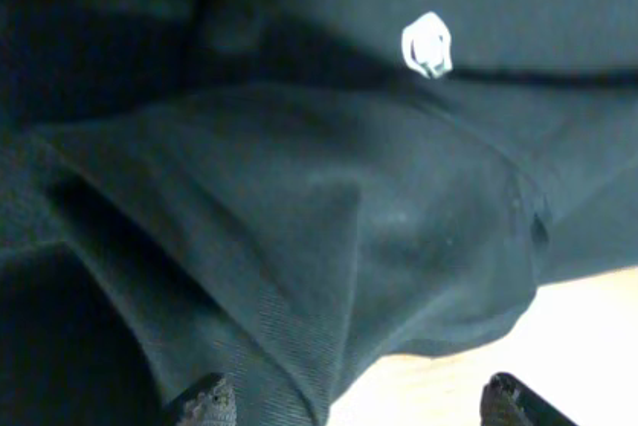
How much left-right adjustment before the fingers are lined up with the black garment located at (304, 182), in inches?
left: 0.7 inches
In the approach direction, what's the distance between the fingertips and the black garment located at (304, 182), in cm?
7.1 centimetres
